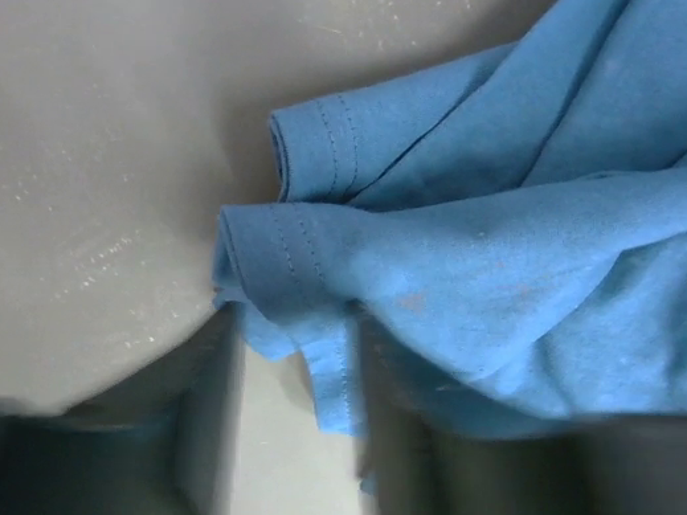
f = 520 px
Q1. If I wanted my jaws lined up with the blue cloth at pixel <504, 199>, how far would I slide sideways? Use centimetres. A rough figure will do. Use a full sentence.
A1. Seen from the wrist camera, the blue cloth at pixel <504, 199> is offset from the fingertips by 6 centimetres right.

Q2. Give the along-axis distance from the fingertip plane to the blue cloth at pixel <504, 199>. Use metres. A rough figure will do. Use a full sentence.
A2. The approach-axis offset between the TCP and the blue cloth at pixel <504, 199> is 0.02 metres.

